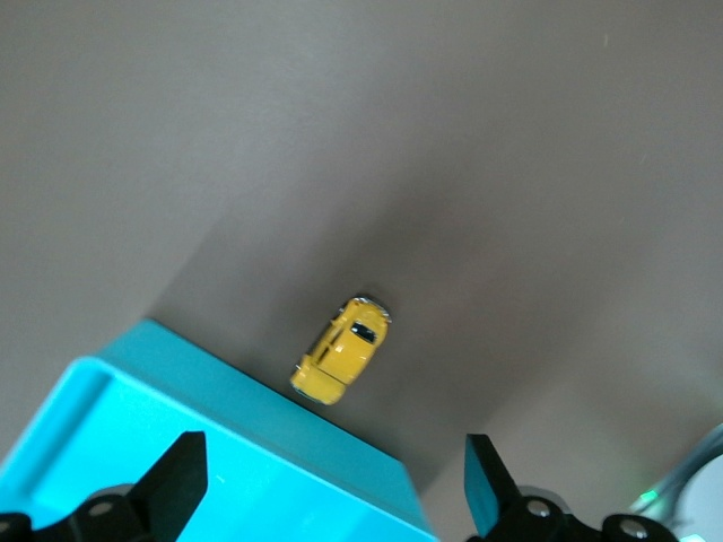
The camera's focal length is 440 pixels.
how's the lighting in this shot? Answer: fairly dim, with soft shadows
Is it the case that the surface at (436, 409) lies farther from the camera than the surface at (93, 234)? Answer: Yes
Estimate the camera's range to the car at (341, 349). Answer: Roughly 14.9 inches
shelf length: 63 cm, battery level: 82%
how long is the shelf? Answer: 63 cm
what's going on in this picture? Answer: a robot gripper is above a plain grey surface with a small yellow toy car sitting next to a bright blue plastic bin.
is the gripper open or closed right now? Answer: it's open, with a wide gap between the two black fingers.
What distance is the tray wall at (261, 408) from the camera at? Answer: Roughly 14.5 inches
